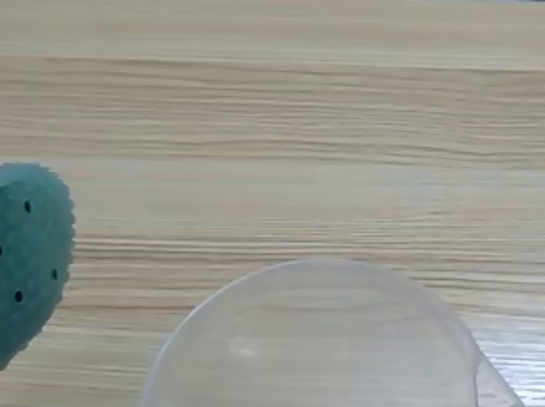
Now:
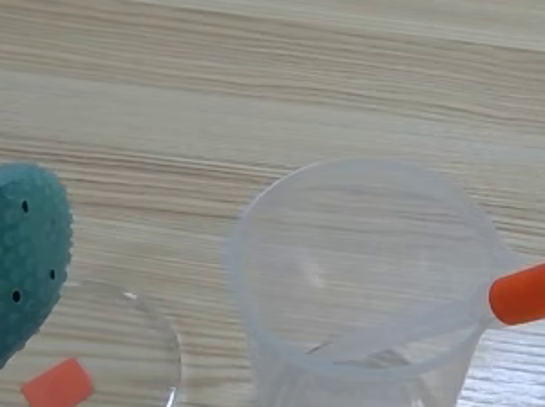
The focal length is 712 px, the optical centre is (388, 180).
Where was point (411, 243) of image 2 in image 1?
[377, 354]
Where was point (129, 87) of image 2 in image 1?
[59, 160]
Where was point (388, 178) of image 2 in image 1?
[339, 283]
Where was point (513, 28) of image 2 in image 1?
[486, 47]
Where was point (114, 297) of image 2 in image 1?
out of view
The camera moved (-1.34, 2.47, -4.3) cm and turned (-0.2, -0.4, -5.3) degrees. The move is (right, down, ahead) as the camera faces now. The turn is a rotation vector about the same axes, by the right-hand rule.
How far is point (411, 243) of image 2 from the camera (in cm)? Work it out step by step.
Match in image 1: (377, 354)
Lens distortion: small
With the camera's turn undone = (377, 354) rotated by (0.2, 0.4, 5.3) degrees = (366, 350)
Shift in y = 350 − 243 = 107 px
Pixels from centre = 350 − 180 = 170 px
Depth = (focal length × move down − pixels from centre × move ahead) ÷ shift = (712 × 2.47 − 170 × (-4.3)) ÷ 107 = (1758.64 − (-731)) ÷ 107 = 2489.64 ÷ 107 = 23.3 cm
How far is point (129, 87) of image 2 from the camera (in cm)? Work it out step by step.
Match in image 1: (59, 160)
Lens distortion: small
With the camera's turn undone = (59, 160) rotated by (0.2, 0.4, 5.3) degrees = (68, 128)
Shift in x = 68 − 129 = -61 px
Pixels from centre = 68 − 388 = -320 px
Depth = (focal length × move right − pixels from centre × move ahead) ÷ shift = (712 × (-1.34) − (-320) × (-4.3)) ÷ (-61) = (-954.08 − 1376) ÷ (-61) = -2330.08 ÷ (-61) = 38.2 cm
